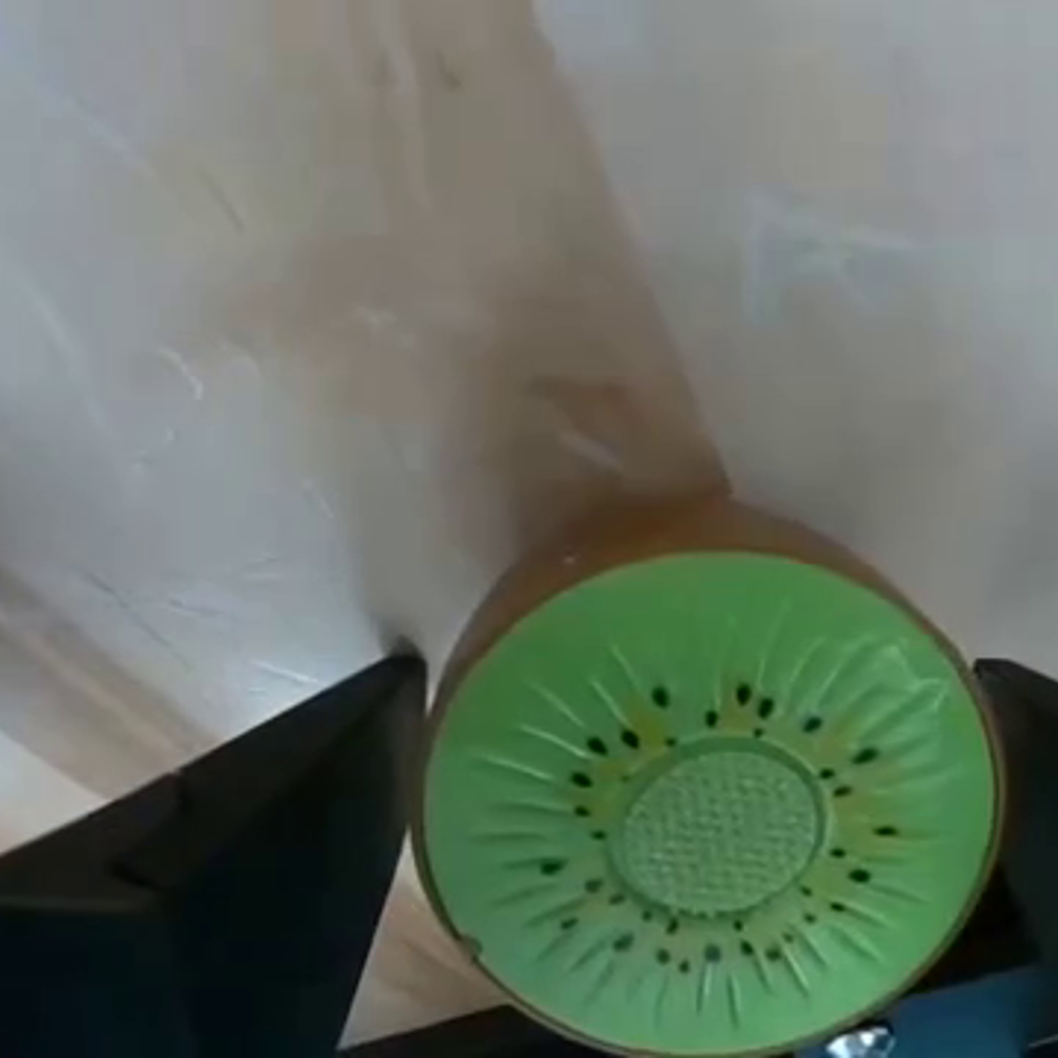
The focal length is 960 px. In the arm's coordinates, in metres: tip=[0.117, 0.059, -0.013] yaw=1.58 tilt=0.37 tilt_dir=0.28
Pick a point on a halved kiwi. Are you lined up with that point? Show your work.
Halved kiwi: at (712, 780)
Going straight down, the gripper lands at: (701, 700)
Gap right in the picture ≈ -0.005 m
Gap up in the picture ≈ 0.021 m, after correcting for the viewing angle (in raw pixels, the point is below the landing spot)
Picture right, in the arm's axes = (cos(yaw), sin(yaw)) = (cos(1.58), sin(1.58)) = (-0.009, 1.000)
Picture up, in the arm's axes = (-sin(yaw), cos(yaw)) = (-1.000, -0.009)
Move = gap right × picture right + gap up × picture up = -0.005 × (-0.009, 1.000) + 0.021 × (-1.000, -0.009) = (-0.021, -0.005) m
New position = tip + move = (0.117, 0.059) + (-0.021, -0.005) = (0.096, 0.054) m
Distance to move = √((-0.021)² + (-0.005)²) = 0.022 m
Lined up (within 0.02 m)? 0.022 ≥ 0.02, so no
